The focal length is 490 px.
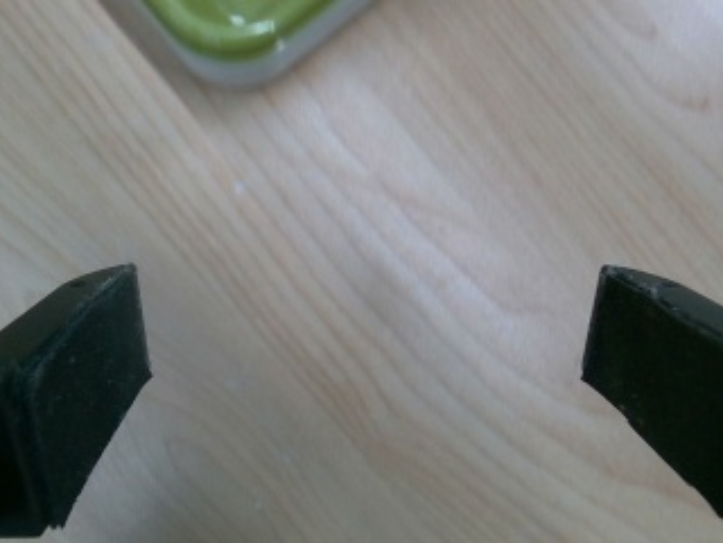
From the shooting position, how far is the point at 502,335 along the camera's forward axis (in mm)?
170

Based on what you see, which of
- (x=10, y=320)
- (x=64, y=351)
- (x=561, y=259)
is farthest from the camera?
(x=561, y=259)

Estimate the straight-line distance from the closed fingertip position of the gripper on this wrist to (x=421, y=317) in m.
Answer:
0.057

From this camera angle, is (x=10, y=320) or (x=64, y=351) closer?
(x=64, y=351)

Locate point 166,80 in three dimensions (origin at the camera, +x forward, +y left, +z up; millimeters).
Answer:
(153, 62, 61)

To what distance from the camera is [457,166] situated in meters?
0.167

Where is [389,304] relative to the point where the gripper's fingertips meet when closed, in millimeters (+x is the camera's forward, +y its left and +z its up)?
(52, -6, -4)

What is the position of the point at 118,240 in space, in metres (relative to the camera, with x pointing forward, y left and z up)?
(0.152, 0.077, 0.010)

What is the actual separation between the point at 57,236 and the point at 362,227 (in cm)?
9.7

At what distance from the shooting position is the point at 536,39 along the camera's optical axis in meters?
0.169

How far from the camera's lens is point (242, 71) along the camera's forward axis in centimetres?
13.1

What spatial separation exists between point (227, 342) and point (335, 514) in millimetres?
73

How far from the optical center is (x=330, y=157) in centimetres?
16.1

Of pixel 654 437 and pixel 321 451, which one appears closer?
pixel 654 437

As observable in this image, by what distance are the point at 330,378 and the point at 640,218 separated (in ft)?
0.398

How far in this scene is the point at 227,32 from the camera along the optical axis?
123 millimetres

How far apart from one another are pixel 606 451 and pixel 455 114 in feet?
0.442

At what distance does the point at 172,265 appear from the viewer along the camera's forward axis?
15.5cm

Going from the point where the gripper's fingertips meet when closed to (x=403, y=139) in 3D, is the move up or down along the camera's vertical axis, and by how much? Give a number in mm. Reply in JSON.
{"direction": "up", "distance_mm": 50}

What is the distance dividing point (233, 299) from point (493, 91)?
111 mm

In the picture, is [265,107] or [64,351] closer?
[64,351]

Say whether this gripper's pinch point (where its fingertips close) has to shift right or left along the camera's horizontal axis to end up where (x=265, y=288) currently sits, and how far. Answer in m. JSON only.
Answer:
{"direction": "left", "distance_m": 0.035}

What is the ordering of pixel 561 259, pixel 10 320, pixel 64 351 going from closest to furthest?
pixel 64 351 < pixel 10 320 < pixel 561 259

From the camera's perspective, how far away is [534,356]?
6.77 inches

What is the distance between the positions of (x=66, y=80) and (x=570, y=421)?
207mm

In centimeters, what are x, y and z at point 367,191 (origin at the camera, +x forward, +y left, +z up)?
(16.3, -0.2, 2.7)

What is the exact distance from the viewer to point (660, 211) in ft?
0.580
